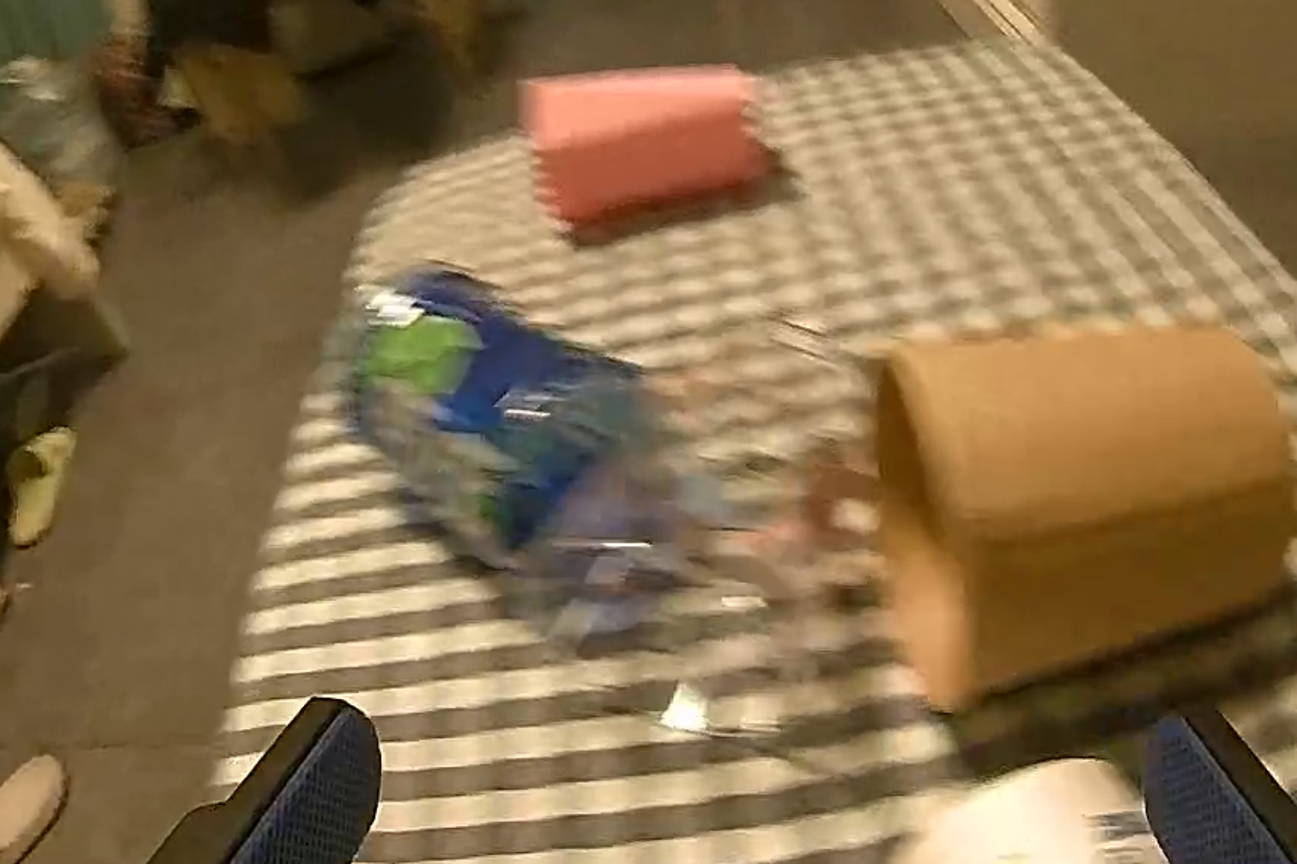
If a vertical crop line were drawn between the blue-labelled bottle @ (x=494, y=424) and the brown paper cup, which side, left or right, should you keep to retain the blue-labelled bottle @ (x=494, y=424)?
left
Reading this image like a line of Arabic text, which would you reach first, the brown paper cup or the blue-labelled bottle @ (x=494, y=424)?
the brown paper cup
